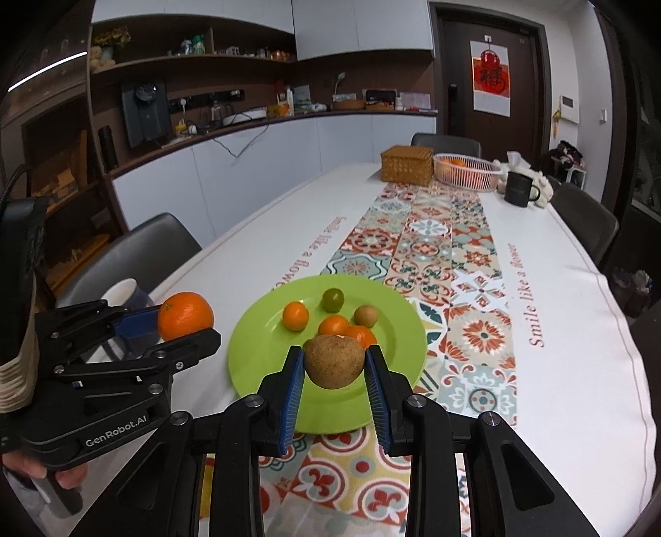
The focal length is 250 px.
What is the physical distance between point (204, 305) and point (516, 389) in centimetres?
30.2

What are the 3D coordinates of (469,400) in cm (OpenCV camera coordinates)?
(13.4, 11.5, 20.9)

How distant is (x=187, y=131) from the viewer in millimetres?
1015

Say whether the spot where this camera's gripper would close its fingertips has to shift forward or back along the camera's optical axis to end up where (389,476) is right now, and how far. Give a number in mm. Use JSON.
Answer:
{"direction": "forward", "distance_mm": 35}

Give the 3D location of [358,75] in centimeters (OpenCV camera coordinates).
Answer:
(19.3, -166.6, 152.2)

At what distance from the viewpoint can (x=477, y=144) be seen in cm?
95.7

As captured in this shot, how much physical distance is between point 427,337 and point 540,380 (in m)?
0.155

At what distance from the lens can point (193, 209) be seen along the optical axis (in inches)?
36.90

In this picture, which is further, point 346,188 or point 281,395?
point 346,188

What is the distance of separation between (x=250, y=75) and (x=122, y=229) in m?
1.531

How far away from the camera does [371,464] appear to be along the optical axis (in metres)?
0.176

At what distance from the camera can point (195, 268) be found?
17.68 inches

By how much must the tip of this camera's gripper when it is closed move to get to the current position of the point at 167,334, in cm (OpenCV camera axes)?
(-10.6, -0.5, 0.5)

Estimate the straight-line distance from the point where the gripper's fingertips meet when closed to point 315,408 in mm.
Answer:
113

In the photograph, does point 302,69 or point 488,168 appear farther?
point 302,69

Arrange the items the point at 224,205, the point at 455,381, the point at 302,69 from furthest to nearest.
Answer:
the point at 302,69, the point at 224,205, the point at 455,381

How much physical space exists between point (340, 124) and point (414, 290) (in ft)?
5.717

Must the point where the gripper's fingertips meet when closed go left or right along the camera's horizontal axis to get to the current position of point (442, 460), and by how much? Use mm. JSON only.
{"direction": "right", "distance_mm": 26}

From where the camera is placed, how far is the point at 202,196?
3.154ft

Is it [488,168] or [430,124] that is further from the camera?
[430,124]

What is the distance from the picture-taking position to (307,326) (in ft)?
0.998

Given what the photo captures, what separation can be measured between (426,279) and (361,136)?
1.653 metres

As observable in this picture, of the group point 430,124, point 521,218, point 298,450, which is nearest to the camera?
point 298,450

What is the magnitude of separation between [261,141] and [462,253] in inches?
48.63

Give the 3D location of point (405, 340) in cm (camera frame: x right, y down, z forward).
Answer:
(7.5, 6.0, 26.0)

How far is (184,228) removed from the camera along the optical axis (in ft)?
1.663

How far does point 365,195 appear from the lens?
670 millimetres
